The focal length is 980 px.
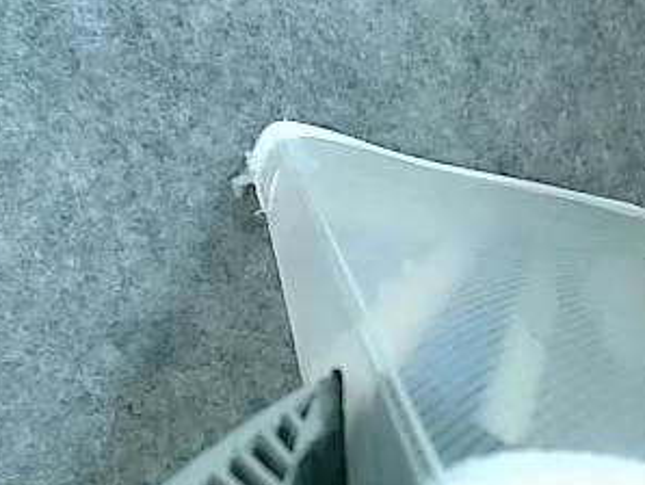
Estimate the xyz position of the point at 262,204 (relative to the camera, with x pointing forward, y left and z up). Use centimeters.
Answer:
(26.9, 1.6, 1.0)

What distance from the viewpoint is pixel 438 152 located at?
0.28m

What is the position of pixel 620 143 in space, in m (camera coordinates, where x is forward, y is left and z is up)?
(0.292, -0.091, 0.030)

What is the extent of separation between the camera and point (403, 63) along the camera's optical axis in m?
0.28

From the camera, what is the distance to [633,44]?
0.29 meters

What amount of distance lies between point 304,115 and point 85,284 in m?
0.07

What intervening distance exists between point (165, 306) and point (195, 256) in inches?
0.61

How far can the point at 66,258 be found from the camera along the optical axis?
0.878 ft

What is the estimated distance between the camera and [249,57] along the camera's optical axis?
0.28 metres

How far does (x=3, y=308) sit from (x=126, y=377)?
1.39 inches

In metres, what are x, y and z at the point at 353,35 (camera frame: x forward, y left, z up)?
(0.280, -0.009, 0.058)

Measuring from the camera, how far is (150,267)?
10.65 inches

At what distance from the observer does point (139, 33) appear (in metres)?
0.27

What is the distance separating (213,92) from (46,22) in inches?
1.74

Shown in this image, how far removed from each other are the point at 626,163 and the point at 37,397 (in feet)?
0.59

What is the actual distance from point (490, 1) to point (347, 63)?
4.7cm

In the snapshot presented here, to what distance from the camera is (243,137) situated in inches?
10.82

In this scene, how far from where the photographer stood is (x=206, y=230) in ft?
0.90
